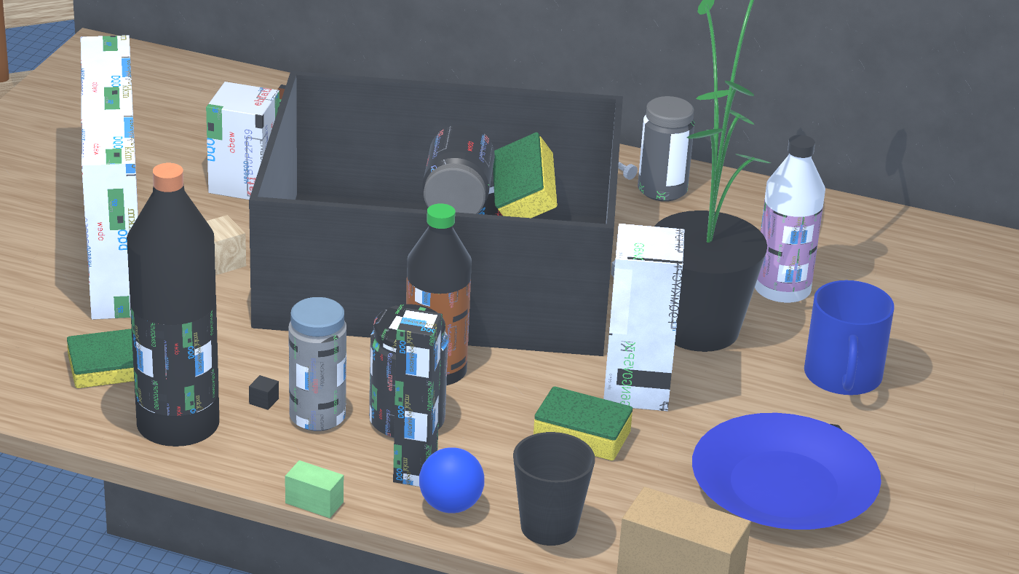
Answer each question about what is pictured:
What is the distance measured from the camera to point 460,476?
2.33 m

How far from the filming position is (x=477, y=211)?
267.6cm

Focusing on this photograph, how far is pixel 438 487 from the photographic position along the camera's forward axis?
233.1 centimetres

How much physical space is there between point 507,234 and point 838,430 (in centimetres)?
41.5

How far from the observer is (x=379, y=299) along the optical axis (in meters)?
2.60

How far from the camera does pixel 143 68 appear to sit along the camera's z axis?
3.13 meters

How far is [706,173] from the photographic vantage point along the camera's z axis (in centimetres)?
296.5

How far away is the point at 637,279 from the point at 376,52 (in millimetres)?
766

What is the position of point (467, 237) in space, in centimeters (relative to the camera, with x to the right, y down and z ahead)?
(-4.6, -5.5, 254.2)

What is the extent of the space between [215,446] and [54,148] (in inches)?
25.94

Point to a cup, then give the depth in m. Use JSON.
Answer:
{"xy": [552, 485], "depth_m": 2.278}

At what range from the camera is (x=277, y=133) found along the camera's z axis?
2.66 m

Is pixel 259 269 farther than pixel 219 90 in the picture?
No

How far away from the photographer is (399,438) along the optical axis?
2.37m

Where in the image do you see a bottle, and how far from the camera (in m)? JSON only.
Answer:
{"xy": [791, 224], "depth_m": 2.665}

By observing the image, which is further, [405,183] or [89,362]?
[405,183]

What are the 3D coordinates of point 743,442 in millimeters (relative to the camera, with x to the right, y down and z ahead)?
(250, 166, 2476)

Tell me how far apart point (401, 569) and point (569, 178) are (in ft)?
3.08

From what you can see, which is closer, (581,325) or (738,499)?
(738,499)
